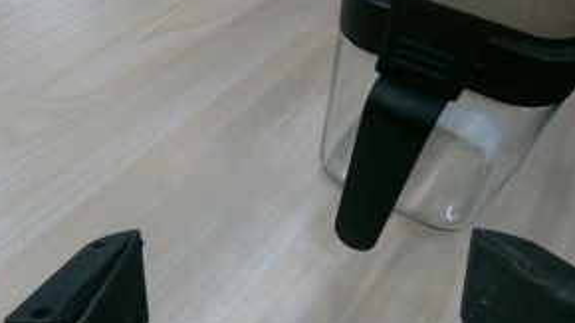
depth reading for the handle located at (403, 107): 0.113 meters
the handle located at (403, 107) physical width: 0.017 meters
